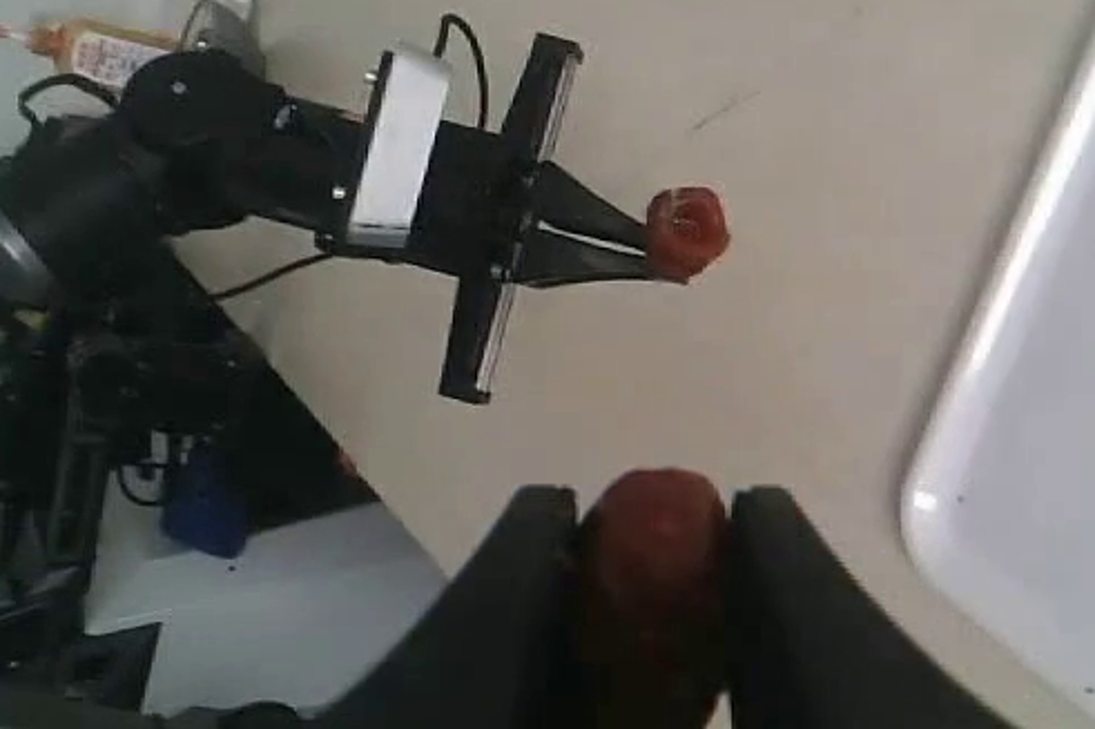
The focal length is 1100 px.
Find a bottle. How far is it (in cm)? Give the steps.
Location: (97, 50)
Opposite edges: (73, 72), (84, 18)
Size in the image = √((84 - 73)² + (72 - 18)²) = 55 px
Physical size ≈ 7.5 cm
Depth = focal length × physical size / size in the image = 1100 × 7.5 / 55 = 150.0 cm
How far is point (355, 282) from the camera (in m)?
1.008
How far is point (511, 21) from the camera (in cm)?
84.1
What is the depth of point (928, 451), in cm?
44.5
